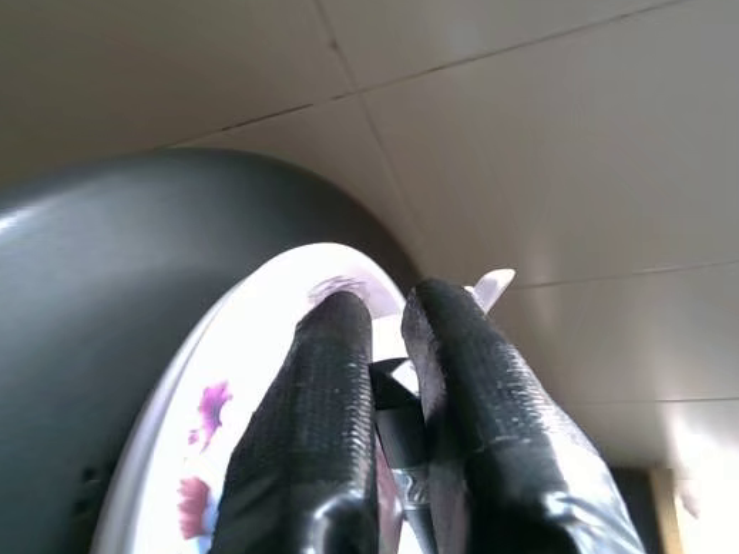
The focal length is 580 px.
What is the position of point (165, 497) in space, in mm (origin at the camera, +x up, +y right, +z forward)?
(-44, -40, 112)

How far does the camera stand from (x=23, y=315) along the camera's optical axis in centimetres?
13.1

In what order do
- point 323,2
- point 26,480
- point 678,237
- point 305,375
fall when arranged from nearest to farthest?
point 305,375 < point 26,480 < point 323,2 < point 678,237

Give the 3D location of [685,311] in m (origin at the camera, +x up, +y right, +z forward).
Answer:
(-0.026, 0.239, 0.449)

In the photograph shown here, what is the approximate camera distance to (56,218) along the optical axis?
0.14m

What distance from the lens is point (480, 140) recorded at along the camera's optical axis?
33.8 centimetres

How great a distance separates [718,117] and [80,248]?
12.47 inches

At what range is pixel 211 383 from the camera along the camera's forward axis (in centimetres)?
13.1

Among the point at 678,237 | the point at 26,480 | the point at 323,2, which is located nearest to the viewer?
the point at 26,480

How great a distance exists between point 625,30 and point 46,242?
0.27 m

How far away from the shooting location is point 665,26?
0.901 ft

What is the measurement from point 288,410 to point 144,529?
0.06 m

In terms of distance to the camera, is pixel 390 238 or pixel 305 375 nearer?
pixel 305 375

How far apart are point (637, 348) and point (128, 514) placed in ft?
1.55

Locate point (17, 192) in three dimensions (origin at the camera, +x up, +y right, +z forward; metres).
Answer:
(0.021, -0.090, 0.141)

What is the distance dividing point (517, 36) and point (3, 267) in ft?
0.82

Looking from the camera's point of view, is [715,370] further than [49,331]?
Yes

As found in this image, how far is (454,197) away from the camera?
1.234 feet

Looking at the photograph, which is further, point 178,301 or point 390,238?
point 390,238

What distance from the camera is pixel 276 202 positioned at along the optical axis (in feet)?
0.80

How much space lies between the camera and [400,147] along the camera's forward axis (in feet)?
1.14

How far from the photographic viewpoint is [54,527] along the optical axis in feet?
0.41

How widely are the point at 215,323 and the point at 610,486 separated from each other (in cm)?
9.7
